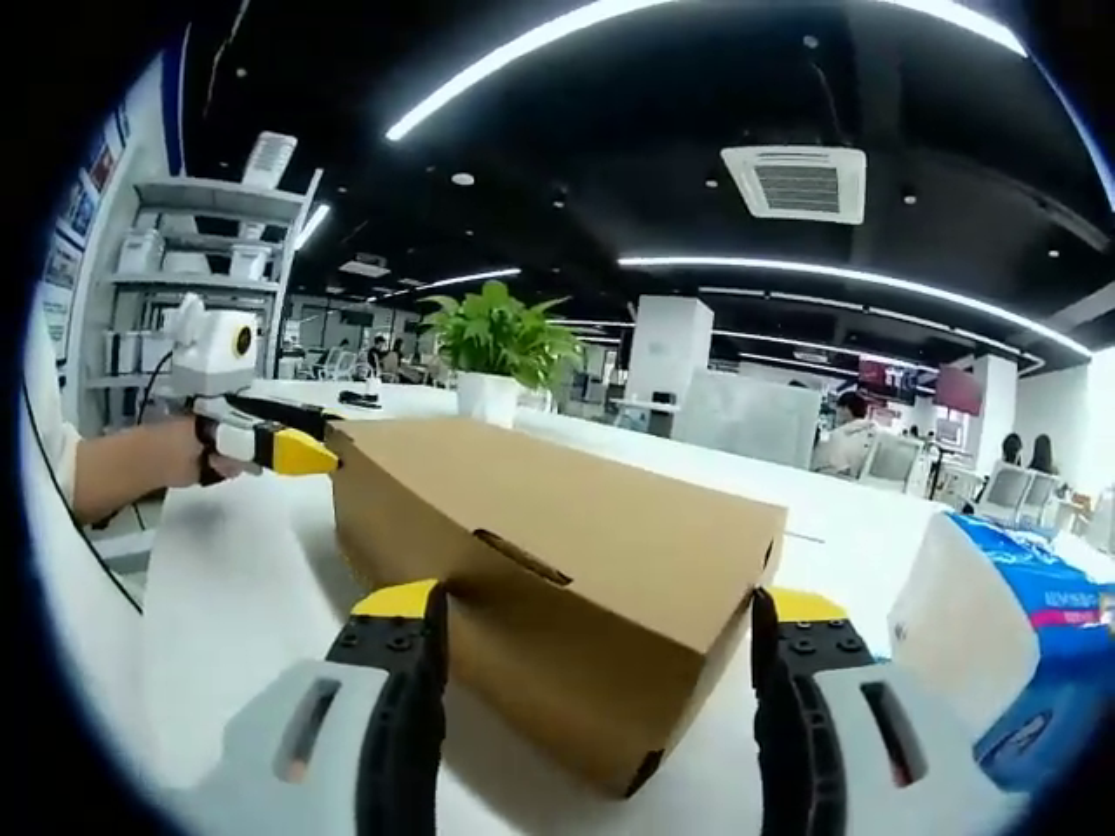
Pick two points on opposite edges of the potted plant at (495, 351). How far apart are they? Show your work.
Actual size ≈ 25.4 cm
Opposite edges: (453, 368), (558, 326)
Apparent size = sqrt((558 - 453)^2 + (368 - 326)^2) = 113 px
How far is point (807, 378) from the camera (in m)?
4.947
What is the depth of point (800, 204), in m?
2.028
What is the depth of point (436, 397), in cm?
133.2
